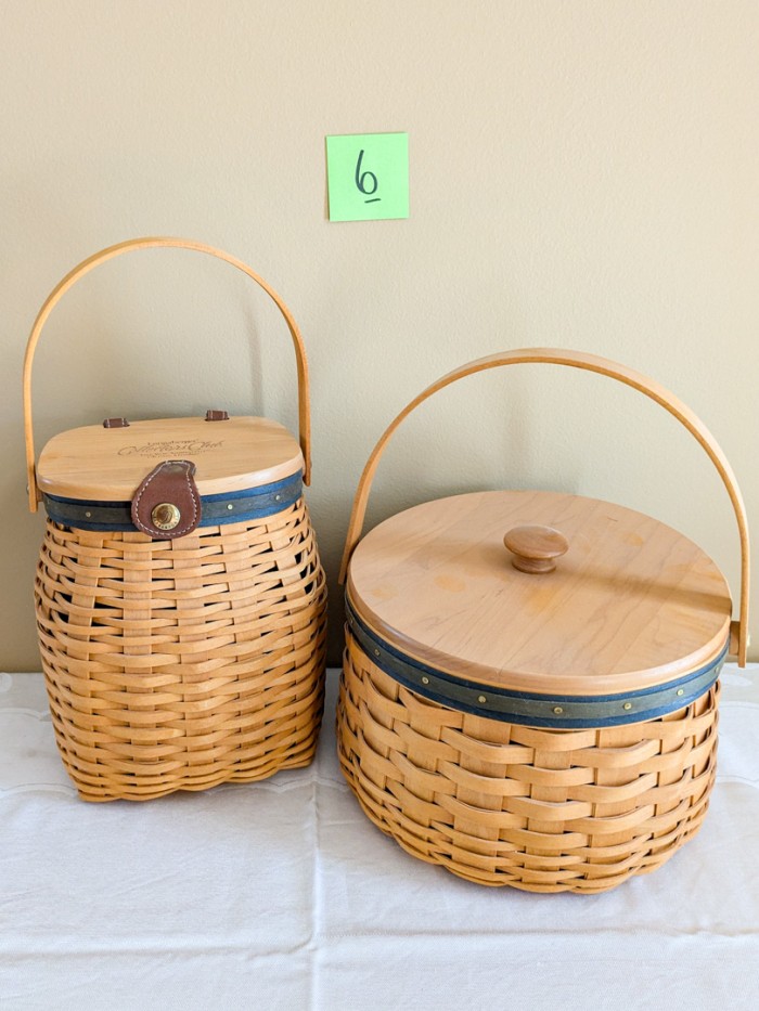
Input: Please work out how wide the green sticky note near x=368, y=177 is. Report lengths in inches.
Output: 2.8 in.
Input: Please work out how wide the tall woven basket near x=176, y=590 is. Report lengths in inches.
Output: 8.5 in.
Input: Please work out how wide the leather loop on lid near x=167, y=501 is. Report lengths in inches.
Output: 1.9 in.
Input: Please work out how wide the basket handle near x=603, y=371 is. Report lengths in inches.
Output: 9.8 in.
